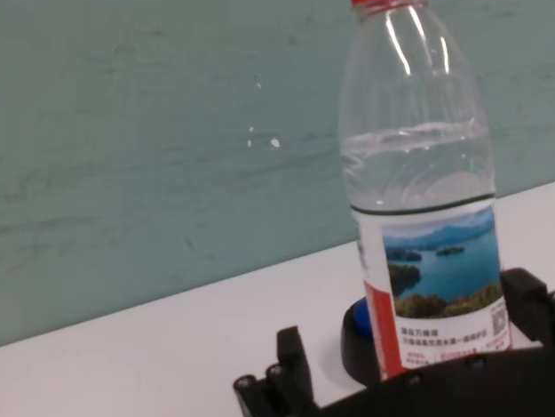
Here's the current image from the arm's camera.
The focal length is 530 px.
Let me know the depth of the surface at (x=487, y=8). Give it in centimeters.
Looking through the camera, the surface at (x=487, y=8) is about 56.7 centimeters away.
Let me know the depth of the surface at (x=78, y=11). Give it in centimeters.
Looking through the camera, the surface at (x=78, y=11) is about 45.2 centimeters away.
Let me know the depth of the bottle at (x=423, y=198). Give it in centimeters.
Looking through the camera, the bottle at (x=423, y=198) is about 20.7 centimeters away.
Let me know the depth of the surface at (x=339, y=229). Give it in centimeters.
Looking through the camera, the surface at (x=339, y=229) is about 57.2 centimeters away.
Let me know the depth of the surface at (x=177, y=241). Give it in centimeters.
Looking through the camera, the surface at (x=177, y=241) is about 51.5 centimeters away.
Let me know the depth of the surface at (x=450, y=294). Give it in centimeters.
Looking through the camera, the surface at (x=450, y=294) is about 21.4 centimeters away.
